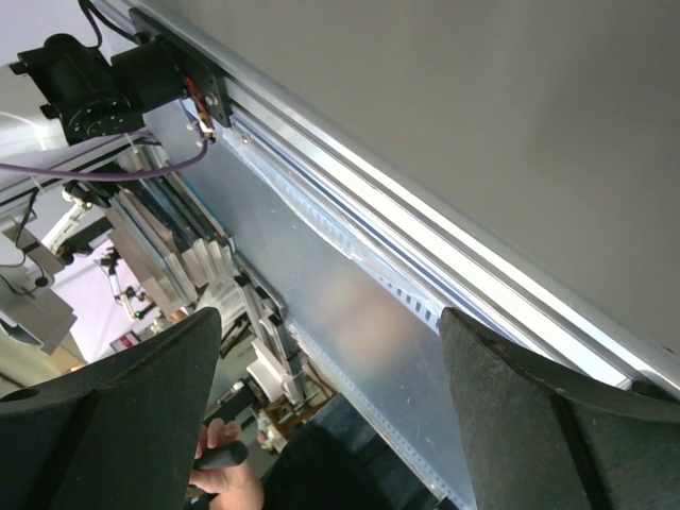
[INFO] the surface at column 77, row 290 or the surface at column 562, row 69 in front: The surface at column 562, row 69.
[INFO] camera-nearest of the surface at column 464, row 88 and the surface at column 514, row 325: The surface at column 464, row 88.
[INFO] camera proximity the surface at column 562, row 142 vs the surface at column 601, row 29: The surface at column 601, row 29.
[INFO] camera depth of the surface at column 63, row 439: 62 mm.
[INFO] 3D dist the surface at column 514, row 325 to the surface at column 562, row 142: 135 mm.
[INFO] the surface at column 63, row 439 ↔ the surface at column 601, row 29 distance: 187 mm.
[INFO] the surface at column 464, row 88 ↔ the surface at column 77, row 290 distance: 4283 mm.
